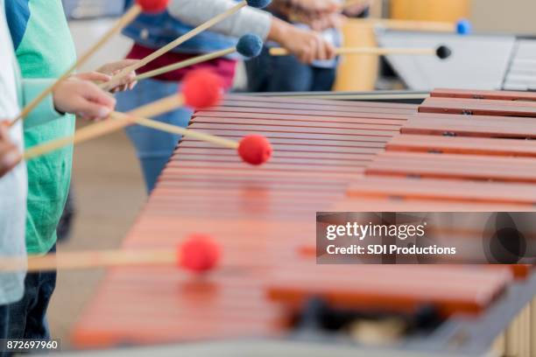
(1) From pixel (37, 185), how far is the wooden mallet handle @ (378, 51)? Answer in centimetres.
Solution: About 90.5 centimetres
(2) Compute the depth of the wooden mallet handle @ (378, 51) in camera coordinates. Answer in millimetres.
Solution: About 3140 millimetres
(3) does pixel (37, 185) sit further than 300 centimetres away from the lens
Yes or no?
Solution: No
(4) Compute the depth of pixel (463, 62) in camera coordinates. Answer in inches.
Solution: About 138.6 inches
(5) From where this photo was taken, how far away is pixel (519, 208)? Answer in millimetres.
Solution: About 2143 millimetres
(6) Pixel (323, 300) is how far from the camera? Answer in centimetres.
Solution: About 189.6 centimetres
